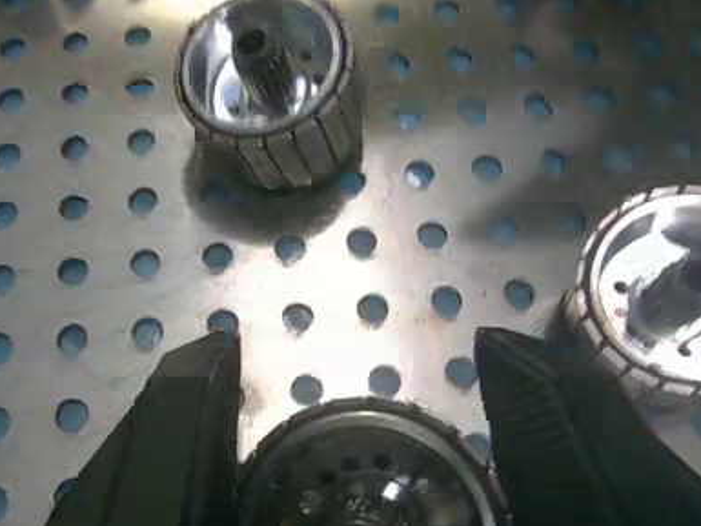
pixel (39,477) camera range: 12.6cm
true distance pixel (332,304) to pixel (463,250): 3.0cm
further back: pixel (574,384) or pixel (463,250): pixel (463,250)
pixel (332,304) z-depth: 14.5cm
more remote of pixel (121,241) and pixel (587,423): pixel (121,241)
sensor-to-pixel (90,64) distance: 16.6cm
